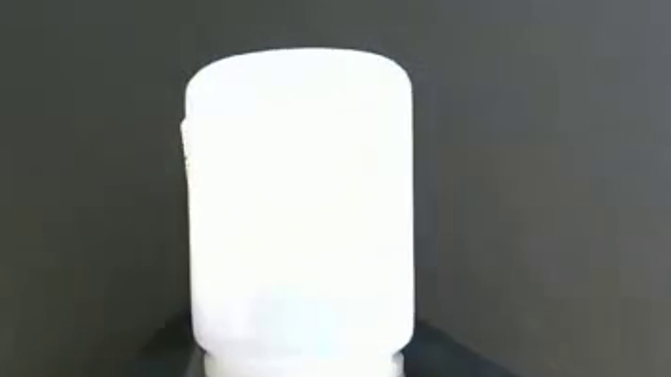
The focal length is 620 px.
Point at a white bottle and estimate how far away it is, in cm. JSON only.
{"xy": [296, 129], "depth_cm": 8.4}
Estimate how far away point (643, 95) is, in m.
0.127
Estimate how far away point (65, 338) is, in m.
0.132
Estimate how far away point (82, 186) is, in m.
0.131
